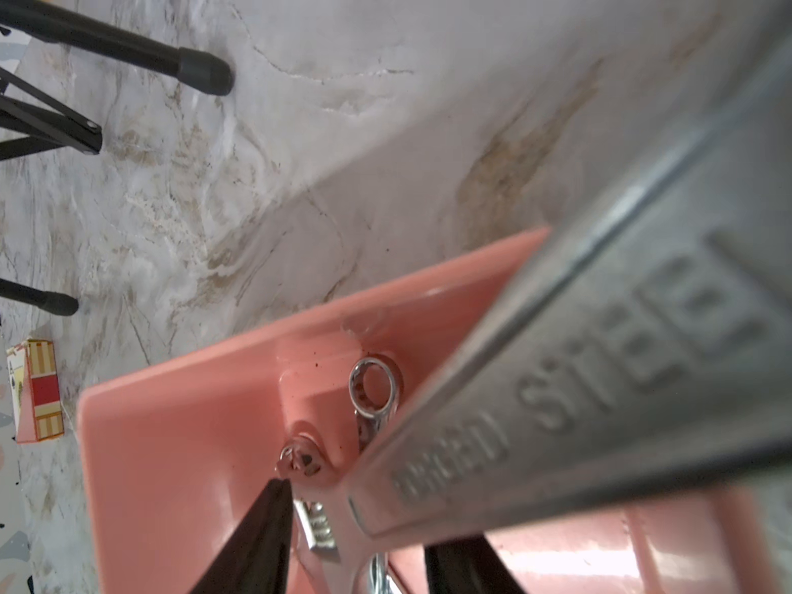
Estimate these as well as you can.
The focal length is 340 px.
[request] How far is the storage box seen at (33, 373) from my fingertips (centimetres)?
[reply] 39.8 centimetres.
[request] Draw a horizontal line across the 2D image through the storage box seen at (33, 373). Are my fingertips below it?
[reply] Yes.
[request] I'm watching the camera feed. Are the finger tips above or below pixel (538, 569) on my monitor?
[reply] Above.
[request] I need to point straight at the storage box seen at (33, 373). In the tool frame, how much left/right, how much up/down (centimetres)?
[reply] Left by 32.1 centimetres / down by 12.0 centimetres.
